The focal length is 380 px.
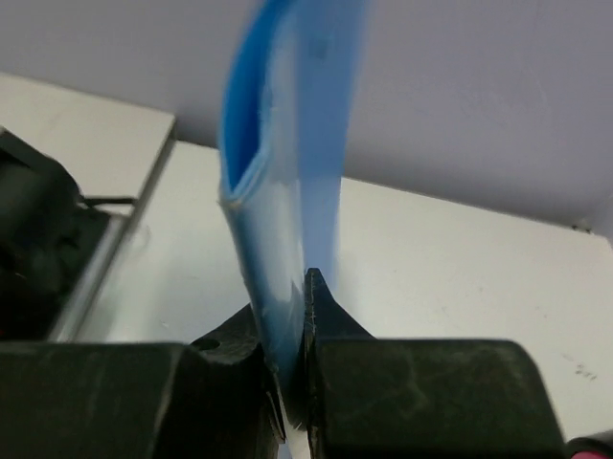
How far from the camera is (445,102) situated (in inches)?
19.37

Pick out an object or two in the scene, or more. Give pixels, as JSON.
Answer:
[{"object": "blue folder", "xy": [288, 143]}]

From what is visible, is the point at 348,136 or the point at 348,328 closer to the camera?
the point at 348,328

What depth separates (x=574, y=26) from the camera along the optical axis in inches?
16.53

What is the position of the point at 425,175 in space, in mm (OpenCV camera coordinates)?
(172, -81, 584)

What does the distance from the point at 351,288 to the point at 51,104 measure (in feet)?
1.396

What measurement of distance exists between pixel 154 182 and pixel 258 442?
0.414 meters

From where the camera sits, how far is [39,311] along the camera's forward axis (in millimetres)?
297

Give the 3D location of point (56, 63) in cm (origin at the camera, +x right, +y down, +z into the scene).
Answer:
(-32.5, -20.7, 47.0)

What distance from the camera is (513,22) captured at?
418 millimetres

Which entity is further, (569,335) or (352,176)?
(352,176)

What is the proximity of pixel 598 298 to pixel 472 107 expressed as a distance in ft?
1.038

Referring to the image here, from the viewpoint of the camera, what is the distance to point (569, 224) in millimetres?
663

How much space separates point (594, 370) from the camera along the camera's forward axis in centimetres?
43.3

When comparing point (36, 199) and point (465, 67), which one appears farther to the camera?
point (465, 67)

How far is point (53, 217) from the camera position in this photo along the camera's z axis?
0.259 metres

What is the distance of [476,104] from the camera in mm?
494

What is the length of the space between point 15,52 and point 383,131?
0.477 meters
